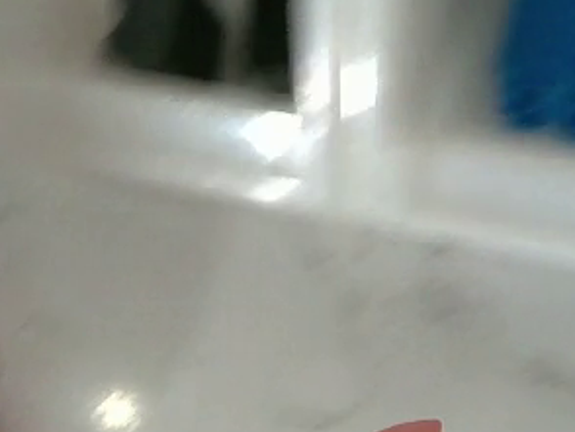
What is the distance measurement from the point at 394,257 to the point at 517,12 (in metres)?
0.073

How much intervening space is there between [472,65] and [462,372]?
0.089 m

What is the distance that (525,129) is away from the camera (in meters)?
0.207

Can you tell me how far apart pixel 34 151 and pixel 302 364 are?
0.323 ft

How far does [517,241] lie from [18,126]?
141mm

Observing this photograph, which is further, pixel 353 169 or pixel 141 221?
pixel 141 221

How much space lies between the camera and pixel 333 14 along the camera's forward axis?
16.4cm

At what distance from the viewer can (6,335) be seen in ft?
0.815

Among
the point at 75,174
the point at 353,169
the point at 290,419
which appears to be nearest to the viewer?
the point at 353,169

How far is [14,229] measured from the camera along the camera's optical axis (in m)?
0.259

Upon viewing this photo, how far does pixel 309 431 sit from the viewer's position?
21.2 centimetres

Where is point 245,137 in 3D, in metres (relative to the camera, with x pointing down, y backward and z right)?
(-0.019, -0.195, -0.010)

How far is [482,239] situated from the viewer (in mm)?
183

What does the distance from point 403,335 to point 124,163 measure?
0.298 feet

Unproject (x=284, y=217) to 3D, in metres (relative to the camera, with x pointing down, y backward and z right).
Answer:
(0.001, -0.232, -0.001)

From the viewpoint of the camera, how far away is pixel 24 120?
0.221 m

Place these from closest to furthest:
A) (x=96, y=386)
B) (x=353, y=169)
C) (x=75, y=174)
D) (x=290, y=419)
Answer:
1. (x=353, y=169)
2. (x=290, y=419)
3. (x=96, y=386)
4. (x=75, y=174)

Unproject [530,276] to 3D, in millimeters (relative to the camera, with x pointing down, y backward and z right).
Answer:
(17, -206, 66)

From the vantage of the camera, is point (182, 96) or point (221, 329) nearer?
point (182, 96)

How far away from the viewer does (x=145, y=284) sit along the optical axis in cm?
23.9

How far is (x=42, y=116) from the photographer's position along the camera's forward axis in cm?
21.8

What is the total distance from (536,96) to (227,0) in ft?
0.367

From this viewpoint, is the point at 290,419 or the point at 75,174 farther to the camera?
the point at 75,174
